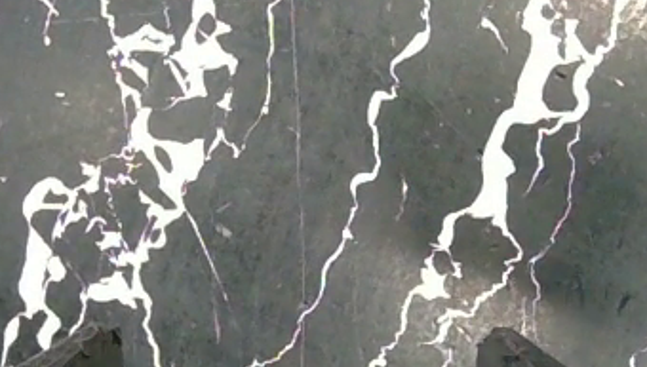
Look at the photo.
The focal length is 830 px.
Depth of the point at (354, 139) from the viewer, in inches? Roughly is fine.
10 in
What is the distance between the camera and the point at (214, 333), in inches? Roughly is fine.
10 in
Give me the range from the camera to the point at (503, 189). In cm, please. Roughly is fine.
23 cm
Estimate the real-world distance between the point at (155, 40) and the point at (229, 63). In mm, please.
26 mm
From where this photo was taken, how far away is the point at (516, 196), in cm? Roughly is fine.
23 cm
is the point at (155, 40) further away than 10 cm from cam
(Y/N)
Y
